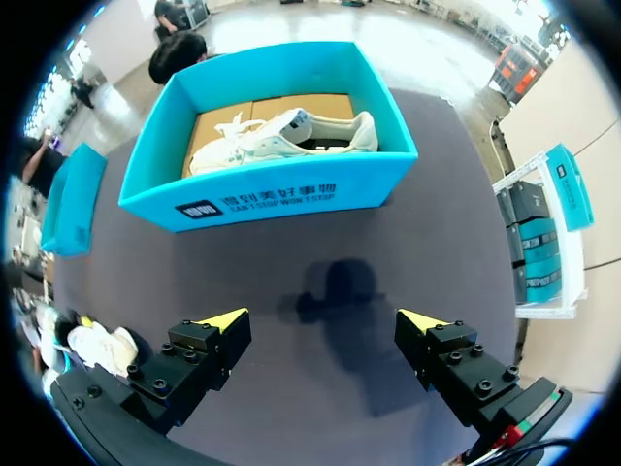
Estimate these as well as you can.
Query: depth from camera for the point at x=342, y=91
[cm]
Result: Somewhere near 36.2 centimeters.
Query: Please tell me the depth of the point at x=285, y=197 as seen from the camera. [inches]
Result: That's 9.6 inches.
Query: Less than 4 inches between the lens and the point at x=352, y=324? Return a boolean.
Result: false
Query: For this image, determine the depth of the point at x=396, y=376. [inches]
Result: Around 10.3 inches.
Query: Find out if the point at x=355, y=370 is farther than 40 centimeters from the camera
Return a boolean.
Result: false
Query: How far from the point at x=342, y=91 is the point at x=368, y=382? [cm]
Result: Roughly 55.9 centimeters in a straight line.
